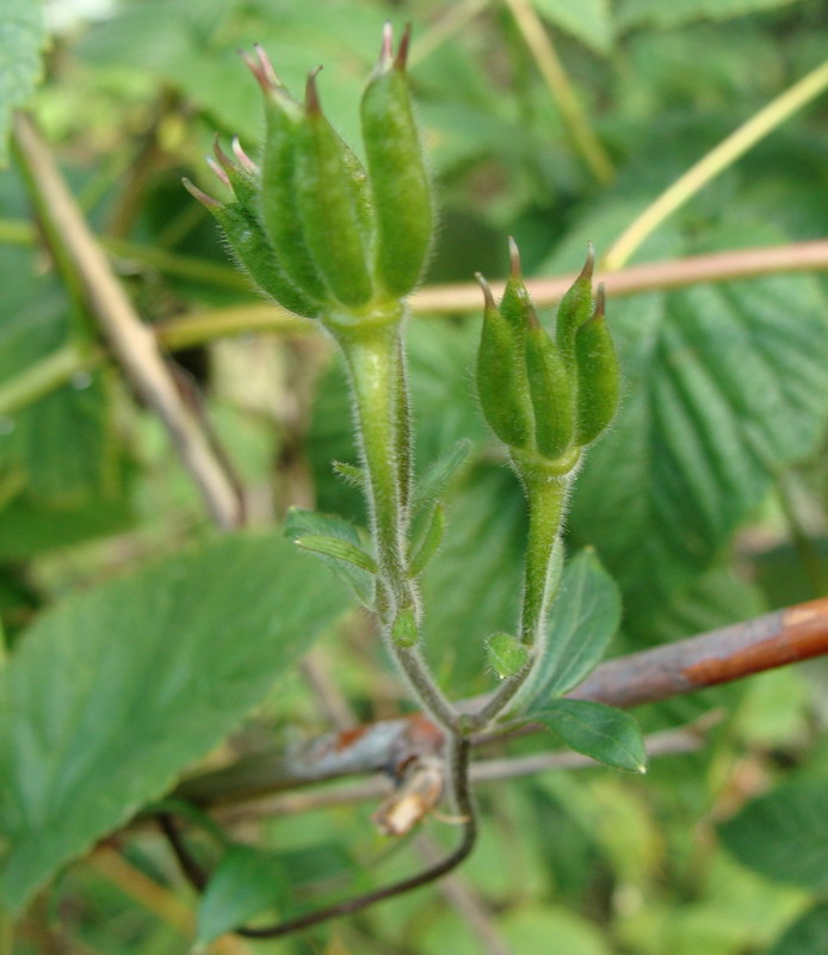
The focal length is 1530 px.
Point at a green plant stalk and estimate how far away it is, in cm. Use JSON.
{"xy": [388, 474], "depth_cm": 10.2}
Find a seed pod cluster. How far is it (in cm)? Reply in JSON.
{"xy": [331, 196], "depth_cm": 9.5}
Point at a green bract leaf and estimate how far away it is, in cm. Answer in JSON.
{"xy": [578, 627], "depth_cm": 12.8}
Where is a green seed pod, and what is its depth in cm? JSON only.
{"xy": [397, 172], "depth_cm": 9.6}
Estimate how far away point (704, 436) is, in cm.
18.6
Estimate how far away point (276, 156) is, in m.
0.095
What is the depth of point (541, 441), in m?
0.106
